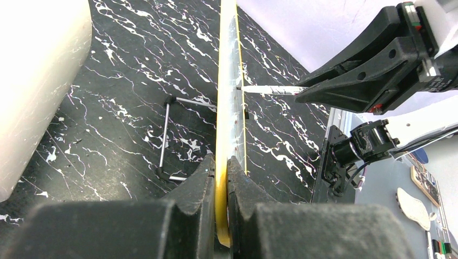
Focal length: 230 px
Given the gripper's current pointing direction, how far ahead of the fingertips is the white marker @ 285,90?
Close to 5.4 inches.
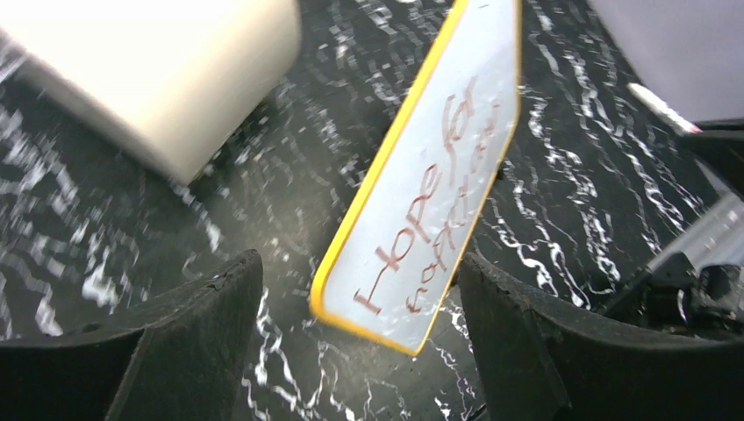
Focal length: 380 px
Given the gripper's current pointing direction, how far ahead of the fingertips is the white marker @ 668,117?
Close to 7.7 inches.
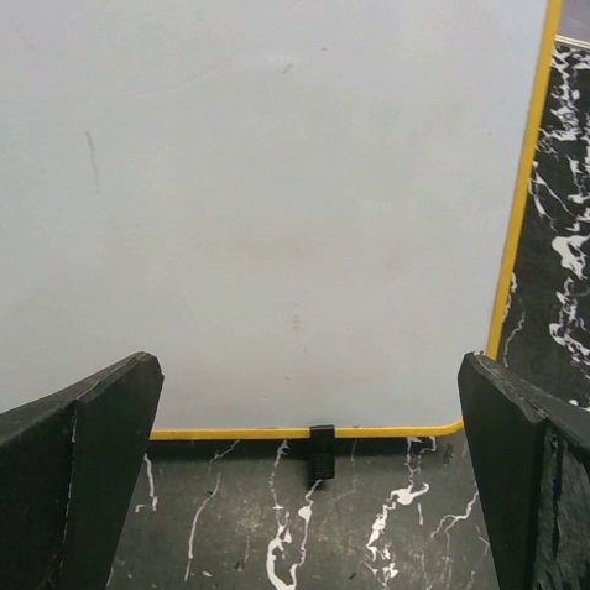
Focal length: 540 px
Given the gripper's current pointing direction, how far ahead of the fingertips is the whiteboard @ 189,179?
Close to 4.2 inches.
